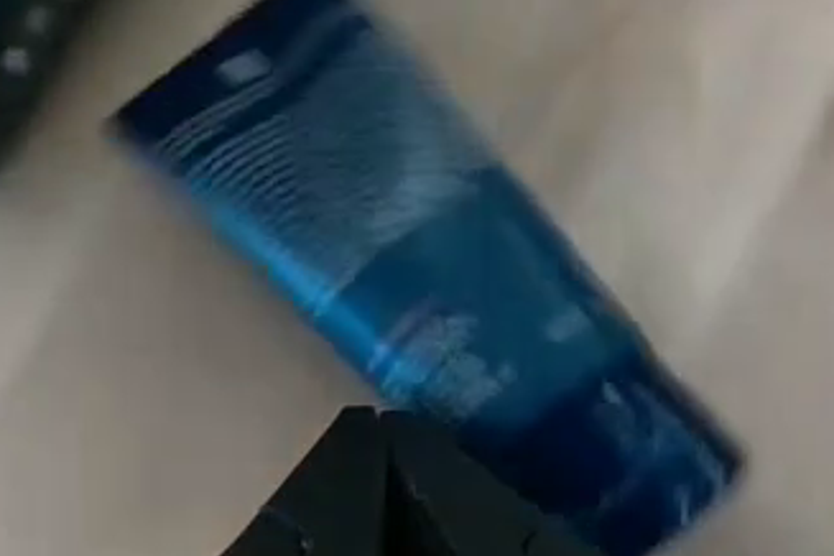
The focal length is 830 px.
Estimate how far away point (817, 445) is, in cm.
12.0
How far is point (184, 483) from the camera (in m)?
0.133
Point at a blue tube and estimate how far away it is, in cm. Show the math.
Position in the image: (434, 289)
Opposite edges: (213, 39), (674, 533)
Size in the image = sqrt((674 - 213)^2 + (533 - 39)^2) = 676 px
True size: about 9.7 cm
Distance = focal length * true size / size in the image = 830 * 9.7 / 676 = 11.9 cm
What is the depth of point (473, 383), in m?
0.109
